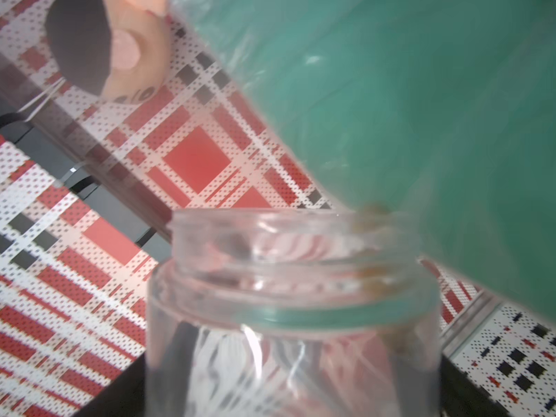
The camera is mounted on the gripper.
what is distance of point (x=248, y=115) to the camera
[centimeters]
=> approximately 36.7 cm
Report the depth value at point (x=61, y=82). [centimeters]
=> approximately 30.1 cm
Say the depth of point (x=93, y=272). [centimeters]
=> approximately 35.1 cm
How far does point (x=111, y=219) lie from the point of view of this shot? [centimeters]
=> approximately 30.6 cm
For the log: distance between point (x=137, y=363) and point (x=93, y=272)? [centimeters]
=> approximately 35.5 cm
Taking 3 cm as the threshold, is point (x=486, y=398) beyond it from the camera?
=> yes
